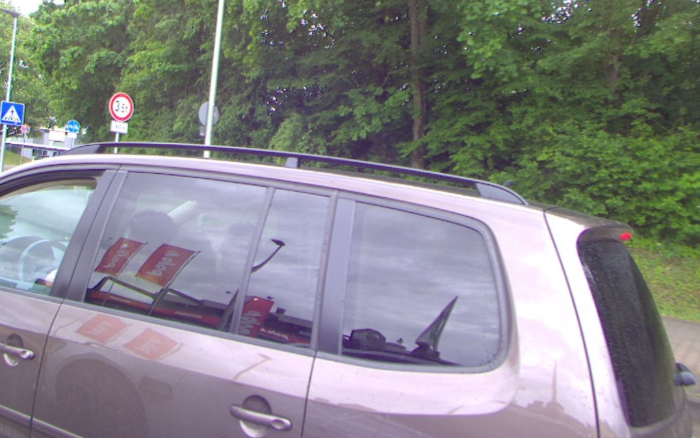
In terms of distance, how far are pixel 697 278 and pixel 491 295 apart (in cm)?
1279

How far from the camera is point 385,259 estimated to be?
6.01 feet

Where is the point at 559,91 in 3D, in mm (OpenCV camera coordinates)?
(5220, -3094, 16613)

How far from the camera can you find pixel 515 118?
1713cm

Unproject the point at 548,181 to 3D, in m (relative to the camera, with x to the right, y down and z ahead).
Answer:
(5.13, -0.96, 17.32)

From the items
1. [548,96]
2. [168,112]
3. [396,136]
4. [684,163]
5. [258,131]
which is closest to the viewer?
[684,163]

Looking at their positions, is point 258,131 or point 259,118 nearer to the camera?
point 259,118

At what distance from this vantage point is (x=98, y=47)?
3643 centimetres

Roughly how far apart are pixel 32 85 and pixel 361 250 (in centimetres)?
7846

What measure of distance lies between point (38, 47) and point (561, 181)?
2540 centimetres

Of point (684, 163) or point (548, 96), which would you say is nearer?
point (684, 163)

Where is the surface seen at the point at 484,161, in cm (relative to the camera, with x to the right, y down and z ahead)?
(353, -149, 1751)

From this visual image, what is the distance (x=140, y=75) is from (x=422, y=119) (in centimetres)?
1603

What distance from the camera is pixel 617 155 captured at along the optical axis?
14867 mm

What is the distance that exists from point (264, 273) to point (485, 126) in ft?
57.6

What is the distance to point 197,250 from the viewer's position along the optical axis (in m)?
2.37

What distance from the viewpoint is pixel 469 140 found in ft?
56.8

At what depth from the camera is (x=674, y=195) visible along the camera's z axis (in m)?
14.7

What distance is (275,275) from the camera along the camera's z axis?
120 inches

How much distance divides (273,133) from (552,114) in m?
9.93

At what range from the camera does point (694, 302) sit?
578 inches

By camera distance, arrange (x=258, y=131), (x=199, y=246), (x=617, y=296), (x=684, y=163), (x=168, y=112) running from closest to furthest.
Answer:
(x=617, y=296)
(x=199, y=246)
(x=684, y=163)
(x=258, y=131)
(x=168, y=112)
